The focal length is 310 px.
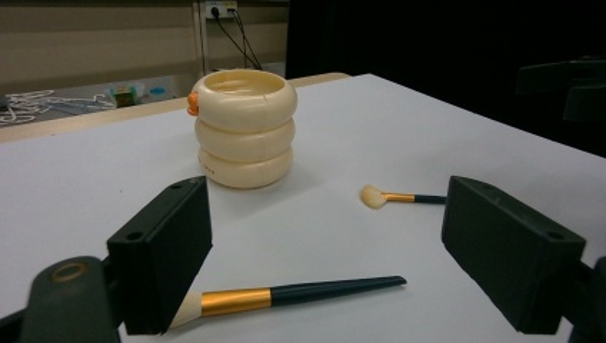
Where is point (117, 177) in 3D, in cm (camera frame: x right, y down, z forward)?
(-19.2, 0.6, 32.0)

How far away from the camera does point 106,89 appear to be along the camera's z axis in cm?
202.0

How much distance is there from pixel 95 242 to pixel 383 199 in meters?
0.262

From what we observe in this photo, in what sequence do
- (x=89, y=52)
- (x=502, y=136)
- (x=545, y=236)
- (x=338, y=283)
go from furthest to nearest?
(x=89, y=52) > (x=502, y=136) > (x=338, y=283) > (x=545, y=236)

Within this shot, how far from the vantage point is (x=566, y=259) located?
0.064 m

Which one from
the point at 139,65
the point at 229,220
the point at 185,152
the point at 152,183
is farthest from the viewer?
the point at 139,65

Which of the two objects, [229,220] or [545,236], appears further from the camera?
[229,220]

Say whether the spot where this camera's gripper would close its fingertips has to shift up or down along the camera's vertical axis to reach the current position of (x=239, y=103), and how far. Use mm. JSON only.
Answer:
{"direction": "up", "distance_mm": 66}

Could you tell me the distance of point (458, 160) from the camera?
410 mm

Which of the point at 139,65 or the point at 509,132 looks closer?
the point at 509,132

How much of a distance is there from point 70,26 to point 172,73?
17.26 inches

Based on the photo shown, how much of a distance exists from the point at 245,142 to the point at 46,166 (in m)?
0.225

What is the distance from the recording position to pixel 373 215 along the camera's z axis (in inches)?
12.03

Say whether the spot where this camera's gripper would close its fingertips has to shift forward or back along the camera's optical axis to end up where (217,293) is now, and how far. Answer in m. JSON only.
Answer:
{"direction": "forward", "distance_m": 0.096}

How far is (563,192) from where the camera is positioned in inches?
14.46

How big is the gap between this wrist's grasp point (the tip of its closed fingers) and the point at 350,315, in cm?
13.8

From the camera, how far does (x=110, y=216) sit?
27.3 cm

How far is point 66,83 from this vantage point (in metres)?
1.319

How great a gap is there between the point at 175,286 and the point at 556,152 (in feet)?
1.833

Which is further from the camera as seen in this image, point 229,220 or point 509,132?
point 509,132

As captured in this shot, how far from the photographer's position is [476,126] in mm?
509

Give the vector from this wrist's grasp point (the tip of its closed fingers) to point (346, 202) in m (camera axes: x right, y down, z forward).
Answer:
(0.035, 0.024, 0.206)

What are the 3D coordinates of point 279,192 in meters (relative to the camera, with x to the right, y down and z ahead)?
(-0.024, 0.021, 0.324)

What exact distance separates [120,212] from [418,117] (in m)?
0.449

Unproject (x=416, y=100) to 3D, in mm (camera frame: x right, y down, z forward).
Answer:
(216, -135, 589)

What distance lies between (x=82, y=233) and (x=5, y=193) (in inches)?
4.05

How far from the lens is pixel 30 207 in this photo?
27.2 centimetres
